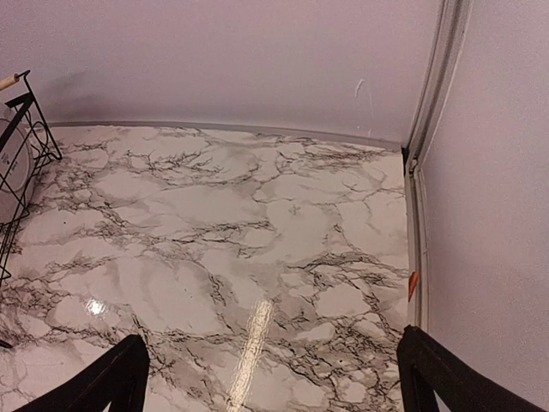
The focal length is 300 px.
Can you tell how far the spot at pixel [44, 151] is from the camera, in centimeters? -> The spot at pixel [44, 151] appears at a camera distance of 52.2 centimeters.
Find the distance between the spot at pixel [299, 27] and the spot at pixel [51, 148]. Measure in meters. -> Measured in 3D, the distance from the spot at pixel [299, 27] to the spot at pixel [51, 148] is 0.569 meters.
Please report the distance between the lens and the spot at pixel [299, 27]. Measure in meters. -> The spot at pixel [299, 27] appears at a camera distance of 0.362 meters.
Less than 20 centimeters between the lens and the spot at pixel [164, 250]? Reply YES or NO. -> NO
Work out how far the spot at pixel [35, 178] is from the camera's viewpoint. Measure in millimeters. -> Looking through the camera, the spot at pixel [35, 178] is about 473 millimeters away.
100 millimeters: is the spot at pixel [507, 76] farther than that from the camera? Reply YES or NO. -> YES
